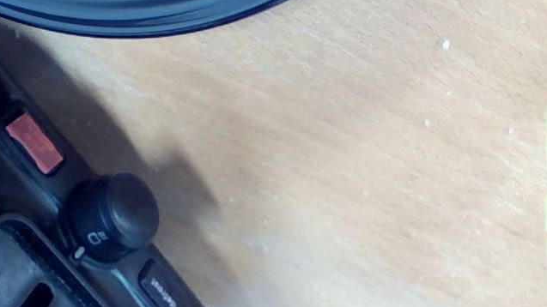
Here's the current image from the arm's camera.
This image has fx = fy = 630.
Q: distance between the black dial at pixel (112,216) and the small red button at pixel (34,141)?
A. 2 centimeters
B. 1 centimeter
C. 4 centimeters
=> C. 4 centimeters
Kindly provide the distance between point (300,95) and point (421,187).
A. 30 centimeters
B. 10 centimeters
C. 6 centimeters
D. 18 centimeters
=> C. 6 centimeters
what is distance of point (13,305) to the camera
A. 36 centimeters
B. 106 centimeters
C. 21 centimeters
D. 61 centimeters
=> C. 21 centimeters
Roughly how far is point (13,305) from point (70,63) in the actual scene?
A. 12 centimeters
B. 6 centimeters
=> A. 12 centimeters
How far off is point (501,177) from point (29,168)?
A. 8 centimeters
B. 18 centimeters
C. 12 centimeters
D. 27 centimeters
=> B. 18 centimeters
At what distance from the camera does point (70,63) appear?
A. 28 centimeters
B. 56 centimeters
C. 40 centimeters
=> A. 28 centimeters
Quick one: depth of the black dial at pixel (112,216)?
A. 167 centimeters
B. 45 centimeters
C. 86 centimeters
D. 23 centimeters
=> D. 23 centimeters
